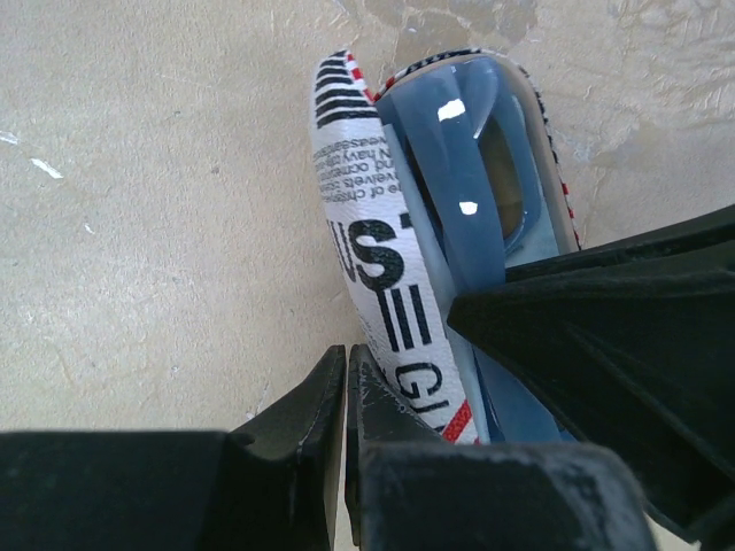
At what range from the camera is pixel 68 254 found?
0.15 m

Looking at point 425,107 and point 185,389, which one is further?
point 185,389

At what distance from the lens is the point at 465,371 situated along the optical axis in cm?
15.2

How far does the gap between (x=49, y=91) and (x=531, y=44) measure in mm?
174

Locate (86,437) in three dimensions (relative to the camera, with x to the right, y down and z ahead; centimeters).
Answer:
(-2.1, 1.2, 3.3)

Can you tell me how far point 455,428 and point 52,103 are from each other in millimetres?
161

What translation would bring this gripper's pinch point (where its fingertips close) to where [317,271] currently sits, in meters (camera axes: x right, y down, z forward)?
(-0.013, -0.028, 0.018)

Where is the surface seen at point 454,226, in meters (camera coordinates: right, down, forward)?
(0.024, -0.016, 0.135)

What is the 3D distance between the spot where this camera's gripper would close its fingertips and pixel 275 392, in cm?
3.9

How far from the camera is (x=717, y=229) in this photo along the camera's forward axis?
97 millimetres

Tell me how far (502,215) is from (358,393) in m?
0.08

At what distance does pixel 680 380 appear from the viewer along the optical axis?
0.09 metres

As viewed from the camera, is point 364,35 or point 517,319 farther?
point 364,35

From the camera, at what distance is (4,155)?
0.14m

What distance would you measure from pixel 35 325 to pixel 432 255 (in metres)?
0.14

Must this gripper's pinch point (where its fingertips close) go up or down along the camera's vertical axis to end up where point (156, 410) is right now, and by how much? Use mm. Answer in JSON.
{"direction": "down", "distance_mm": 22}

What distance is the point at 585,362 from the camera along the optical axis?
0.11 metres

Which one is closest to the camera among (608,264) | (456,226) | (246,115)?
(608,264)

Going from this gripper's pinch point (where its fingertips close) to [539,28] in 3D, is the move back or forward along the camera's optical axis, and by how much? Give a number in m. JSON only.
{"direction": "forward", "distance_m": 0.026}

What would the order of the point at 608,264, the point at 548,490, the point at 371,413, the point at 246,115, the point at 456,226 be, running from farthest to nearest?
the point at 246,115
the point at 456,226
the point at 608,264
the point at 371,413
the point at 548,490

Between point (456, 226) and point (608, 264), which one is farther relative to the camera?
point (456, 226)

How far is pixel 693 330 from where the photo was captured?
0.294ft

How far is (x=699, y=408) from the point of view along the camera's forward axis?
0.300 ft

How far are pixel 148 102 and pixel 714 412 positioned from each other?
18.0 centimetres

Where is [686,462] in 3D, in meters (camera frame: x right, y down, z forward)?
(0.069, 0.040, 0.097)

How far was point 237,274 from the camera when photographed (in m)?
0.16

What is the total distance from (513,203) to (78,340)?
0.15m
